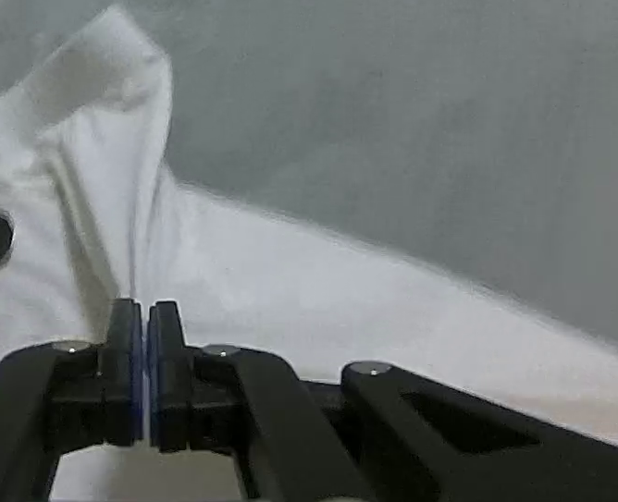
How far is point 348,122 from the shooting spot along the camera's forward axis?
0.32 meters

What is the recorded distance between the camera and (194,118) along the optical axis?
0.31 metres

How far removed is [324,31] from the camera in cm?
36.4

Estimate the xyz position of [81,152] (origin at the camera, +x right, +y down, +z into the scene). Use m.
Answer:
(-0.089, -0.038, 0.258)

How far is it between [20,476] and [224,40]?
12.31 inches

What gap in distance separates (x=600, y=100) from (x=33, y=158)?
0.31 meters

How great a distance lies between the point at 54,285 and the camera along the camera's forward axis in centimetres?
22.9

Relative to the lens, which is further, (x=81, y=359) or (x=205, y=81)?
(x=205, y=81)

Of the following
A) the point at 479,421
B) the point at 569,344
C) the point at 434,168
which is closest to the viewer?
the point at 479,421

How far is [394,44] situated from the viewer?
36.8 cm

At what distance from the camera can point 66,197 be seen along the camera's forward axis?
0.25 metres

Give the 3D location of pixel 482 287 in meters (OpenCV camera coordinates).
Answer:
(0.071, 0.016, 0.277)

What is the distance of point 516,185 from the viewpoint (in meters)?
0.32

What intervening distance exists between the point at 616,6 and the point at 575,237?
23.8 cm

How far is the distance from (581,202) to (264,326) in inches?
6.71

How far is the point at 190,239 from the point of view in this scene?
0.26 metres

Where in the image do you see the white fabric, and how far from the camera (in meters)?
(323, 276), 0.262 meters

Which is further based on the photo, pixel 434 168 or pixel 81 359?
pixel 434 168
